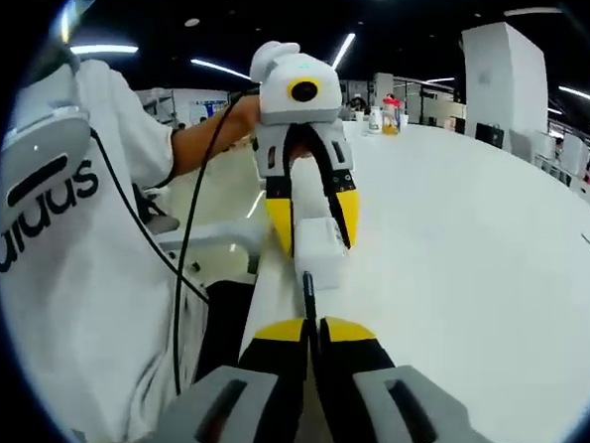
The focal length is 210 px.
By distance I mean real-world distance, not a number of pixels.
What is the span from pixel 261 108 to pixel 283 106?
0.022 meters

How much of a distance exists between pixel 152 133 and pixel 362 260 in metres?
0.365

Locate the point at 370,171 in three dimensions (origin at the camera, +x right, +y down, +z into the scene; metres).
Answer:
(0.146, -0.100, 0.384)

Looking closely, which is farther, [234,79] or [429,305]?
[234,79]

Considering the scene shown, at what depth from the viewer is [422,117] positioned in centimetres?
474.6

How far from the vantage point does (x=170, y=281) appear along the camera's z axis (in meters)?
0.240

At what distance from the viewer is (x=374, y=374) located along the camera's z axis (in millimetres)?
51

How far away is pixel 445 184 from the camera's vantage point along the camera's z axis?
1.005 feet

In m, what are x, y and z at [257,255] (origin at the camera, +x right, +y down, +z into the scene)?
(-0.073, 0.065, 0.394)

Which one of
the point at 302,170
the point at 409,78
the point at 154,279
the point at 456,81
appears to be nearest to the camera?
the point at 154,279

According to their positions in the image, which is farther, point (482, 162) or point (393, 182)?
point (482, 162)

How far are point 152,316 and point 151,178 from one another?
0.769 ft

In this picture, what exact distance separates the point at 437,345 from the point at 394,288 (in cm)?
5.8

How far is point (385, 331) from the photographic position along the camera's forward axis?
11.2 centimetres

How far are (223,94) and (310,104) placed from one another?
7066 millimetres

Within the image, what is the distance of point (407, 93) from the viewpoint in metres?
4.720

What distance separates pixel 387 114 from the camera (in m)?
0.757

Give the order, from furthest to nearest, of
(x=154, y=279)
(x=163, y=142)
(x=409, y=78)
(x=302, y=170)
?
(x=409, y=78) → (x=302, y=170) → (x=163, y=142) → (x=154, y=279)

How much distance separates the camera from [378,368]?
5.7cm

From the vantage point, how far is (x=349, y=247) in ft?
0.574

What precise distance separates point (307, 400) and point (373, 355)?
0.059 metres

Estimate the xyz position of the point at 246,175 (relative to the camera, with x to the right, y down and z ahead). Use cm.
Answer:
(-72.9, -68.6, 301.7)

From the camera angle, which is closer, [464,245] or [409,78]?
[464,245]
